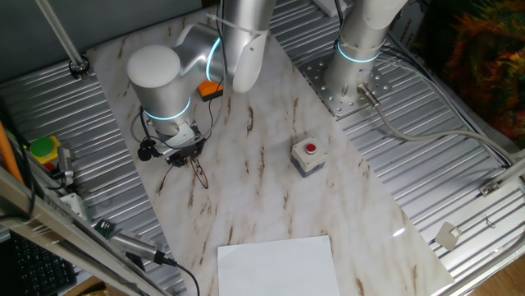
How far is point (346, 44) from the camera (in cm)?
106.0
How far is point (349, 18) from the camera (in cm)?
100.3
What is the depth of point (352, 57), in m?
1.08
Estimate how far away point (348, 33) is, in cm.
103.0
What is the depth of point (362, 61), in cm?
108.6
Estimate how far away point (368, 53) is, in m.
1.06
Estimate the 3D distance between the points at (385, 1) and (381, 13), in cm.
3.8
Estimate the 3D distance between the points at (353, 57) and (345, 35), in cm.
7.0
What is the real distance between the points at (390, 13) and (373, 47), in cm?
11.9
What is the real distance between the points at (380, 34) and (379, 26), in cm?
3.6
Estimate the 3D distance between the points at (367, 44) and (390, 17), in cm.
9.5
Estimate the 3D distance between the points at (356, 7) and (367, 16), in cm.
4.1
